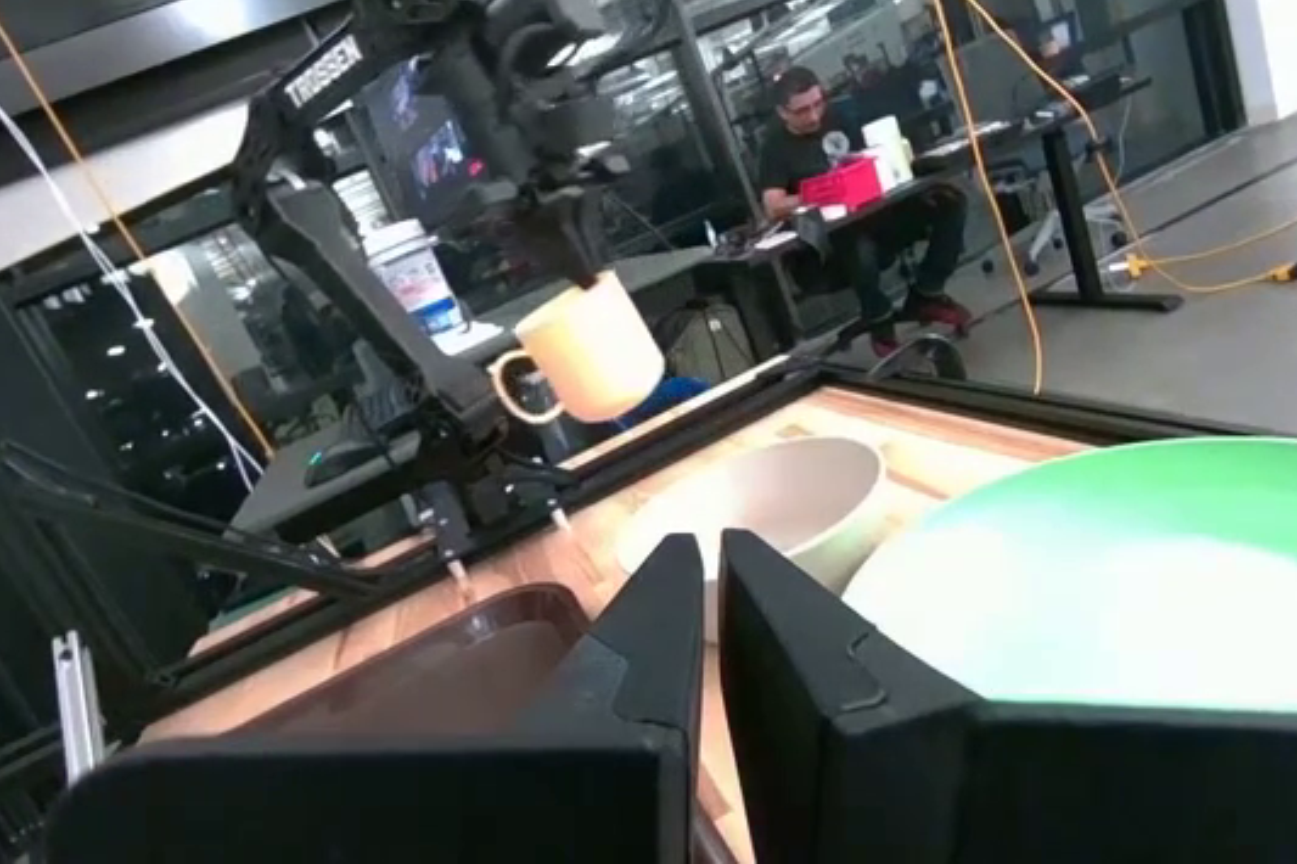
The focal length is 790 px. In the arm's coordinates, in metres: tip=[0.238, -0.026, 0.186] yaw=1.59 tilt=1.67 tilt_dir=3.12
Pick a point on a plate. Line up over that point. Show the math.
Plate: at (1152, 573)
Where the gripper would land: below the image
Error right in the image ≈ 0.173 m
Error up in the image ≈ 0.251 m
Image right, in the arm's axes = (cos(yaw), sin(yaw)) = (cos(1.59), sin(1.59)) = (-0.019, 1.000)
Image up, in the arm's axes = (-sin(yaw), cos(yaw)) = (-1.000, -0.019)
Move = error right * image right + error up * image up = 0.173 * (-0.019, 1.000) + 0.251 * (-1.000, -0.019) = (-0.254, 0.168) m
Target = tip + move = (0.238, -0.026) + (-0.254, 0.168) = (-0.016, 0.142) m
Length of the move = sqrt((-0.254)^2 + 0.168^2) = 0.305 m
Lined up before the move (within 0.02 m)? 0.305 >= 0.02, so no
